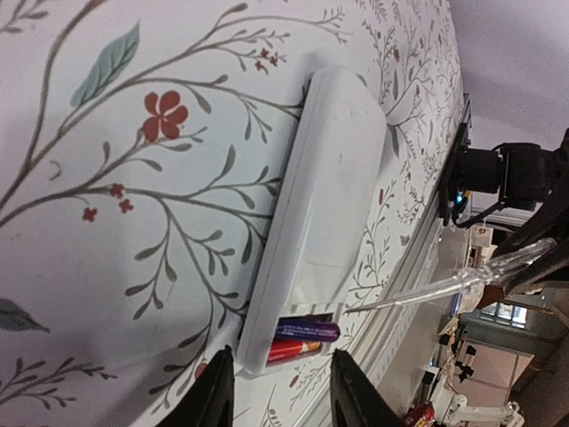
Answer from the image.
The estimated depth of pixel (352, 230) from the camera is 0.132 m.
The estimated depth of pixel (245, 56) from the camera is 0.097 m.
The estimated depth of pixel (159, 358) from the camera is 0.087 m.
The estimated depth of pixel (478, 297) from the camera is 0.652 m.
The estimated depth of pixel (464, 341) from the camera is 2.612 m.
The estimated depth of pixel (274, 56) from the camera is 0.106 m.
